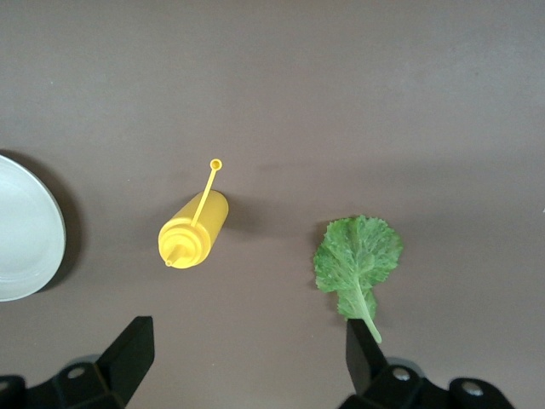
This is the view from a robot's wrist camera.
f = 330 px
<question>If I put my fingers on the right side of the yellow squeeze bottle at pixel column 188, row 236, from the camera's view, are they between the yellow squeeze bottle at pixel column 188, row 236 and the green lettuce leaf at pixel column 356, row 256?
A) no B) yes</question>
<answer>B) yes</answer>
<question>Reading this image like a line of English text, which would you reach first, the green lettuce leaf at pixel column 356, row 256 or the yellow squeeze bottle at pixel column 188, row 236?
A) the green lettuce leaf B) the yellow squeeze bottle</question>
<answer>B) the yellow squeeze bottle</answer>
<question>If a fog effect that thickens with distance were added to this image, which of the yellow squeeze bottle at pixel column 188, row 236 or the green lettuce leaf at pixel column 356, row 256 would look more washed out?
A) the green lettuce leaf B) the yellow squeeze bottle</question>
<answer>A) the green lettuce leaf</answer>
